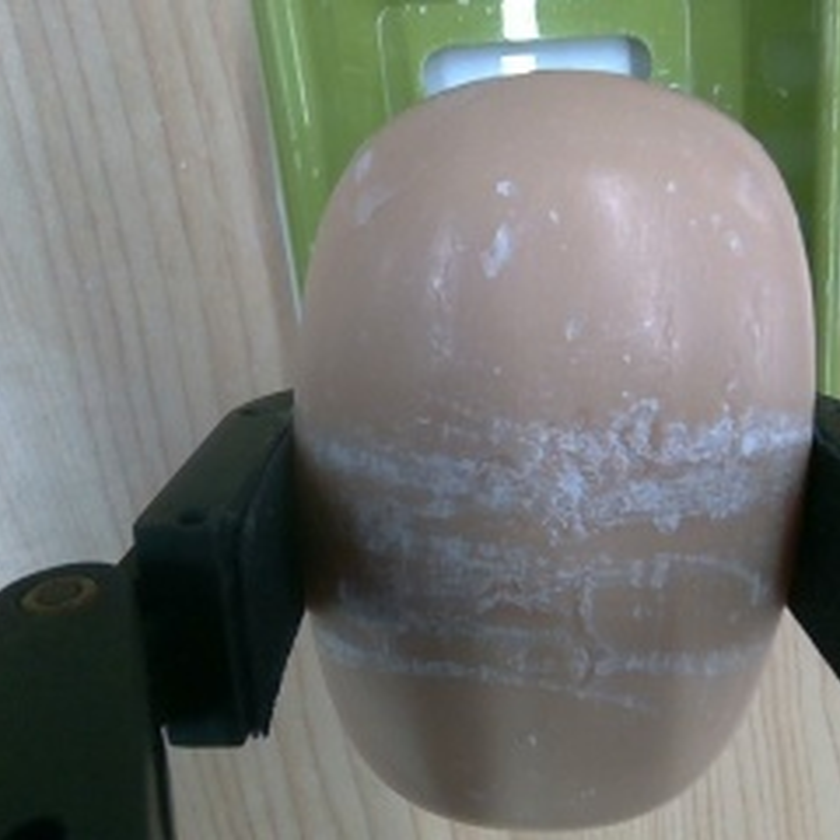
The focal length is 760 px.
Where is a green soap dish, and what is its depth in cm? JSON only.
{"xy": [358, 57], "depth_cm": 12.1}
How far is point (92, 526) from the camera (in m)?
0.157
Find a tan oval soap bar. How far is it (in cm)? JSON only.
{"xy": [554, 390], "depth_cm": 6.1}
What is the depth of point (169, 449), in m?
0.155
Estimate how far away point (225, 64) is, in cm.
13.7
